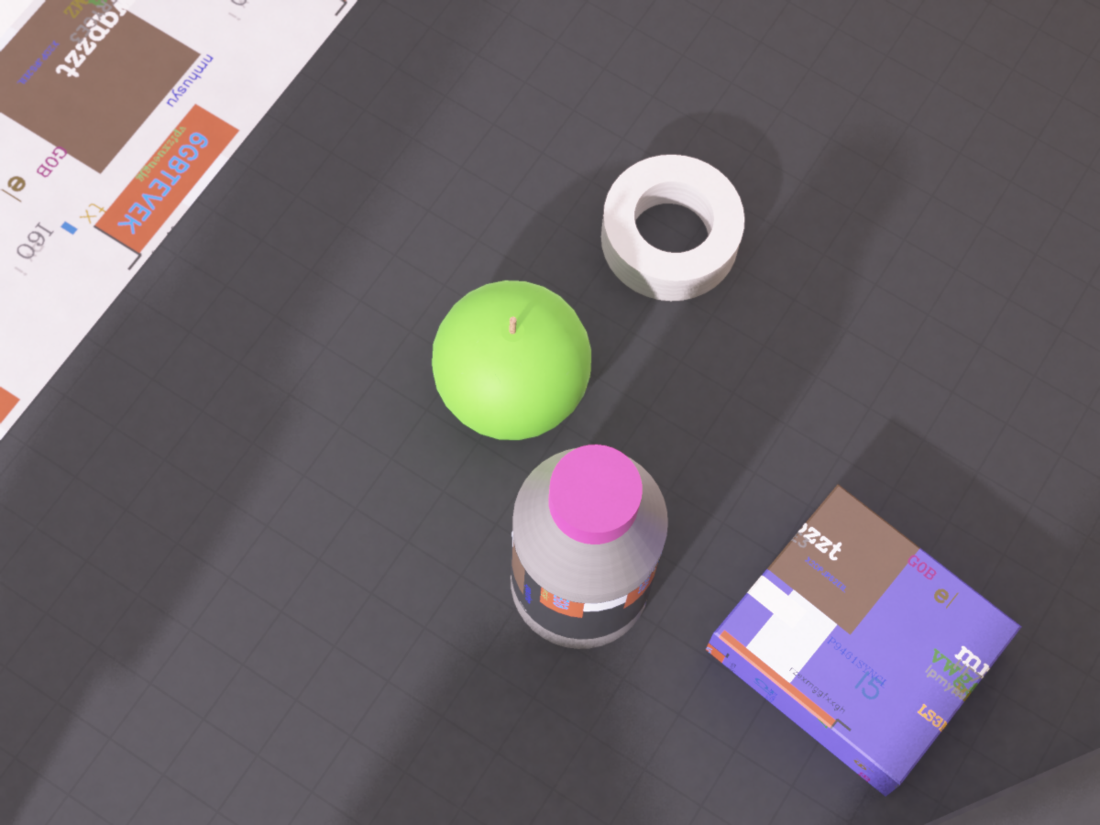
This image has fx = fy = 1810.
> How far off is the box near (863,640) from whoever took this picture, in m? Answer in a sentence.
The camera depth at the box near (863,640) is 0.655 m.
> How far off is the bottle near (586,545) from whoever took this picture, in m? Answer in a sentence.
The camera depth at the bottle near (586,545) is 0.594 m.
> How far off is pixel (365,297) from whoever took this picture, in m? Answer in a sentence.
The camera depth at pixel (365,297) is 0.727 m.
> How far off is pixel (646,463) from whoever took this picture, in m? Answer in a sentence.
The camera depth at pixel (646,463) is 0.705 m.
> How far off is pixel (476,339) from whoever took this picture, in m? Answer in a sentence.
The camera depth at pixel (476,339) is 0.664 m.
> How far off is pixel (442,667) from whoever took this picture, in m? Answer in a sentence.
The camera depth at pixel (442,667) is 0.674 m.
